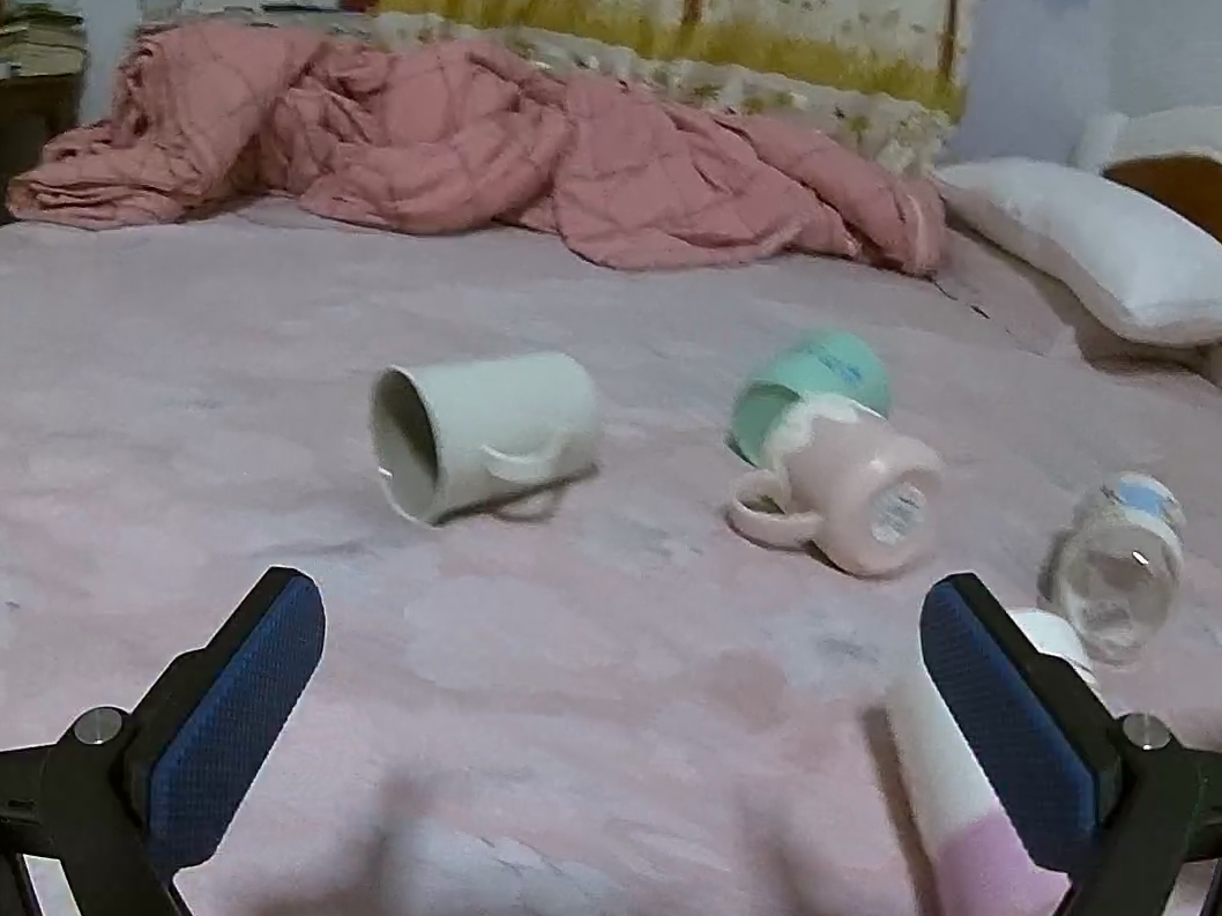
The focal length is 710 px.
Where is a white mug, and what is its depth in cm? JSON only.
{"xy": [462, 434], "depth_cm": 32.6}
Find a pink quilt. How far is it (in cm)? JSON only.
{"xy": [449, 138], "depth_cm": 96.2}
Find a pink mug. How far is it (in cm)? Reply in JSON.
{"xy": [854, 486], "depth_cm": 34.3}
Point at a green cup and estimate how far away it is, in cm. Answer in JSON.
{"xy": [828, 362], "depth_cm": 45.0}
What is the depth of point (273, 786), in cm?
17.3
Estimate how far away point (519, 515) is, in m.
0.359
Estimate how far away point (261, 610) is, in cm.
9.1
